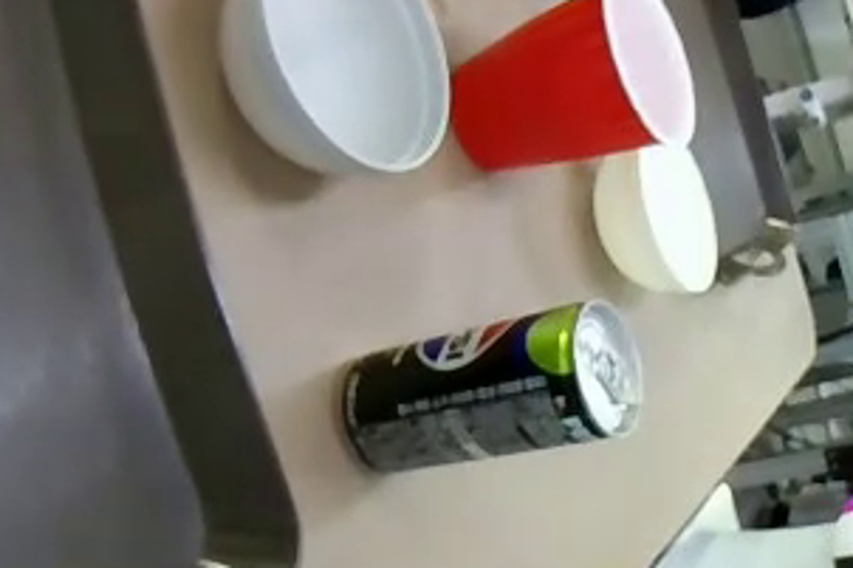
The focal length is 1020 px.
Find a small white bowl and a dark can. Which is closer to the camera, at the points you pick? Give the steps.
Small white bowl: pixel (329, 32), depth: about 43.2 cm
Dark can: pixel (543, 380), depth: about 37.6 cm
Compare the depths: 37.6 < 43.2
Closer: dark can
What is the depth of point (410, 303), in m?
0.503
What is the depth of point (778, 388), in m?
1.021
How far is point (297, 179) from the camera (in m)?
0.440
